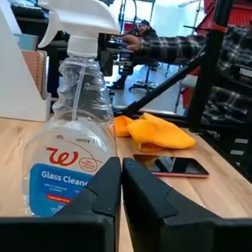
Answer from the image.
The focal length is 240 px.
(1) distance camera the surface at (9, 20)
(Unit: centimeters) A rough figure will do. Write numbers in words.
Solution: fifty-seven centimetres
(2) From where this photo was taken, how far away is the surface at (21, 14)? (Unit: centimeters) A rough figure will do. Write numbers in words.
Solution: one hundred one centimetres
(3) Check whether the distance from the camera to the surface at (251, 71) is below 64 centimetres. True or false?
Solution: false
